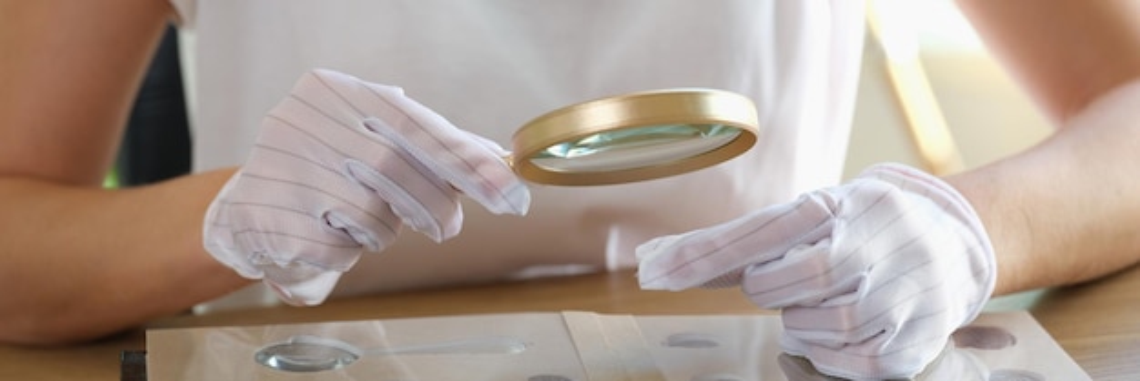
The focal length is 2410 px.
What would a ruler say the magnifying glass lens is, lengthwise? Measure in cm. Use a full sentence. The maximum extent of the magnifying glass lens is roughly 8.3 centimeters.
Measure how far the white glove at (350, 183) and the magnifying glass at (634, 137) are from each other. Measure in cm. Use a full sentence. As the crow flies, the white glove at (350, 183) to the magnifying glass at (634, 137) is 15.0 centimeters.
